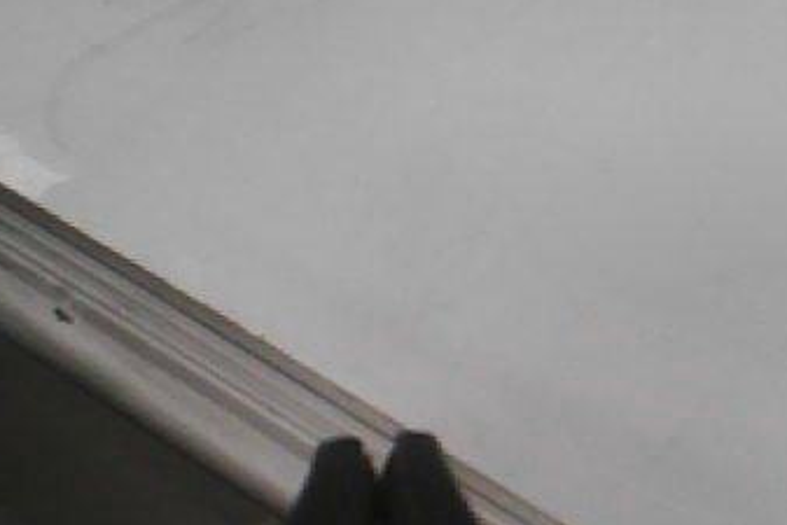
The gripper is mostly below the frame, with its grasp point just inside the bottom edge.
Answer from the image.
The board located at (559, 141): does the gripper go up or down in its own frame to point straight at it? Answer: Up
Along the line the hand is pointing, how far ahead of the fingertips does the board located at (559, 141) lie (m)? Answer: 0.062 m
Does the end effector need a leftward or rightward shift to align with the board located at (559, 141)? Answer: Right
